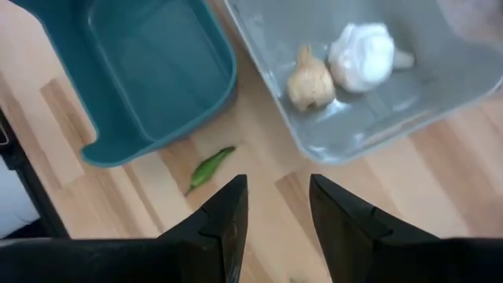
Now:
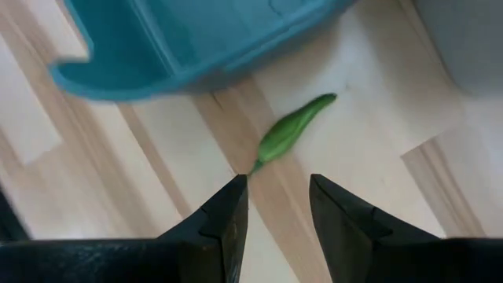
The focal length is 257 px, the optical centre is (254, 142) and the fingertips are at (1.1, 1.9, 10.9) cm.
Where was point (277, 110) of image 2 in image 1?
[202, 155]
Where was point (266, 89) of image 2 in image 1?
[196, 142]
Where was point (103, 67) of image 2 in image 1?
[105, 147]
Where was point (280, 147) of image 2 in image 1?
[201, 178]
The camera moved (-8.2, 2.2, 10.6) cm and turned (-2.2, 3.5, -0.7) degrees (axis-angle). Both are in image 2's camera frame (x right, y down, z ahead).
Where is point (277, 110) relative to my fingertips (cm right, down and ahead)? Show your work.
In image 1: (202, 155)
Lens distortion: small
With the camera's turn undone = (202, 155) rotated by (2.2, -3.5, 0.7) degrees = (185, 144)
Shift in x = 185 - 277 = -92 px
Pixels from centre = 185 - 254 = -69 px
Depth = (focal length × move right - pixels from centre × move ahead) / shift = (257 × (-8.2) - (-69) × 10.6) / (-92) = (-2107.4 - (-731.4)) / (-92) = -1376 / (-92) = 15.0 cm
Right of the camera = (x - centre x) × depth / focal length = (277 - 254) × 15.0 / 257 = 1.3 cm
Down from the camera = (y - centre y) × depth / focal length = (110 - 142) × 15.0 / 257 = -1.9 cm
Offset = (right, down, depth) - fingertips = (1.3, -1.9, 15.0) - (1.1, 1.9, 10.9) = (0.2, -3.8, 4.1) cm
Would closing now pinch that exact spot? no
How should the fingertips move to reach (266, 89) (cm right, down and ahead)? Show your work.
In image 1: (196, 142)
Lens distortion: small
With the camera's turn undone = (196, 142) rotated by (2.2, -3.5, 0.7) degrees = (179, 131)
Shift in x = 179 - 266 = -87 px
Pixels from centre = 179 - 254 = -75 px
Depth = (focal length × move right - pixels from centre × move ahead) / shift = (257 × (-8.2) - (-75) × 10.6) / (-87) = (-2107.4 - (-795)) / (-87) = -1312.4 / (-87) = 15.1 cm
Right of the camera = (x - centre x) × depth / focal length = (266 - 254) × 15.1 / 257 = 0.7 cm
Down from the camera = (y - centre y) × depth / focal length = (89 - 142) × 15.1 / 257 = -3.1 cm
Offset = (right, down, depth) - fingertips = (0.7, -3.1, 15.1) - (1.1, 1.9, 10.9) = (-0.4, -5.0, 4.2) cm
Would closing now pinch that exact spot? no
